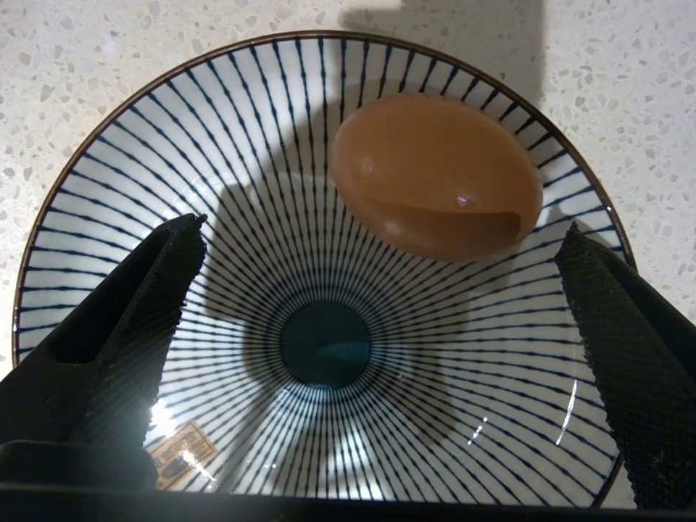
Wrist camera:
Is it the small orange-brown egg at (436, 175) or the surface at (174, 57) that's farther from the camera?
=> surface at (174, 57)
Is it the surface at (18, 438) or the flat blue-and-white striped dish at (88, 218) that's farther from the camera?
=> flat blue-and-white striped dish at (88, 218)
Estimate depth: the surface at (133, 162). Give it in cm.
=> 13.6
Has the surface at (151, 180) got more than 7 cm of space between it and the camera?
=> Yes
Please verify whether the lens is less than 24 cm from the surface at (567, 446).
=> Yes
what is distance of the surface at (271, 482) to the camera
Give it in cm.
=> 15.8
